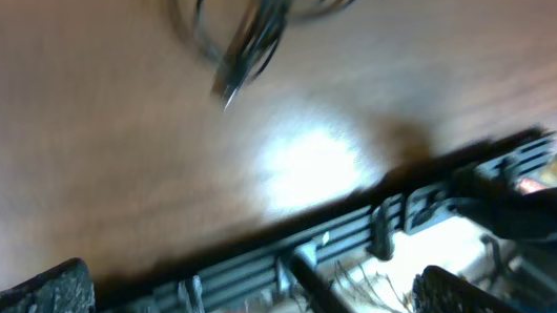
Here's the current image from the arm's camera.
(1) Let me know the depth of the spot at pixel column 489, row 137.
a) 49 cm
b) 87 cm
c) 15 cm
d) 27 cm
Solution: a
(2) Find the depth of the spot at pixel column 375, row 258.
a) 24 cm
b) 81 cm
c) 44 cm
d) 149 cm
Solution: c
(3) how far away is the spot at pixel column 16, row 212 from the camera in this shot
a) 25 cm
b) 7 cm
c) 13 cm
Solution: a
(4) How much distance separates the camera from the spot at pixel column 294, row 175?
a) 18 cm
b) 10 cm
c) 35 cm
Solution: c
(5) what depth is the spot at pixel column 318, row 46 at
a) 31 cm
b) 20 cm
c) 13 cm
d) 8 cm
Solution: a
(6) How far is the spot at pixel column 318, row 115 from where the picture was taken?
a) 57 cm
b) 34 cm
Solution: b
